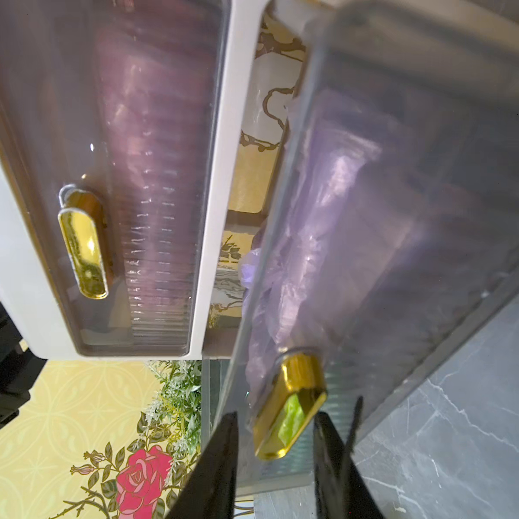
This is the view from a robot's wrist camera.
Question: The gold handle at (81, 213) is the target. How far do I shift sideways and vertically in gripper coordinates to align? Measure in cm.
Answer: The gripper should go 6.9cm to the left and 5.5cm up.

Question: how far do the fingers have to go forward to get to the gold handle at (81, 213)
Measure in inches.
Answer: Close to 1.5in.

